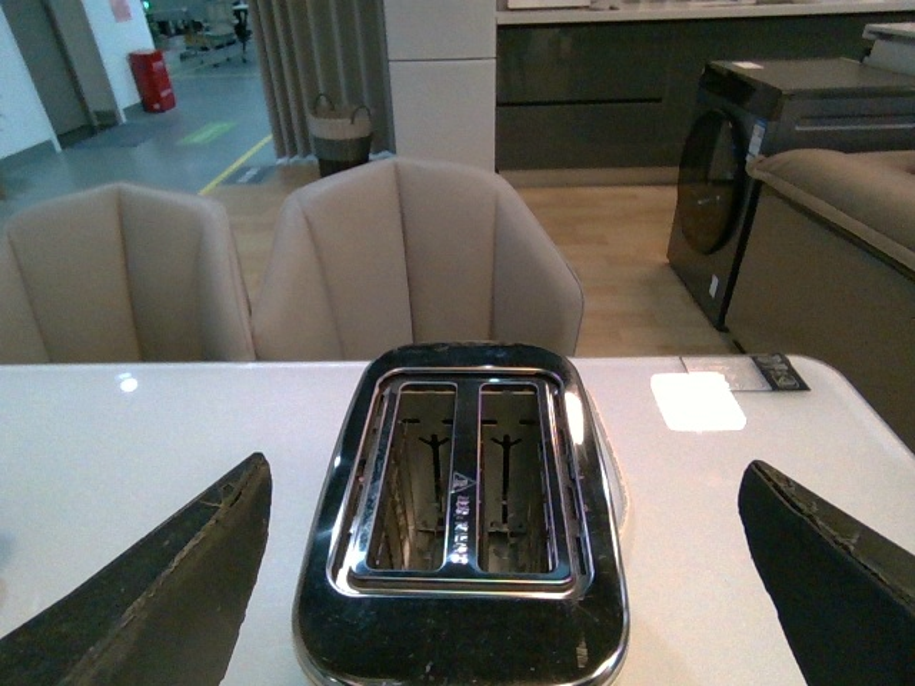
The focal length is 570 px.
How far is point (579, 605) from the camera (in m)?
0.239
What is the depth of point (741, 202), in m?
1.894
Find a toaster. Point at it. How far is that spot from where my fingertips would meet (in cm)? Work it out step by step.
Where the fingertips would meet: pixel (502, 477), depth: about 10.0 cm
Toaster: pixel (462, 602), depth: about 24.1 cm
Forward = object depth - fingertip depth = 24.1 - 10.0 = 14.1 cm
Right of the fingertips: about -0.6 cm
Down from the fingertips: about 8.5 cm
Distance = sqrt(forward^2 + right^2 + down^2) = sqrt(14.1^2 + (-0.6)^2 + 8.5^2) = 16.5 cm
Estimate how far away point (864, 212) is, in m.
1.321
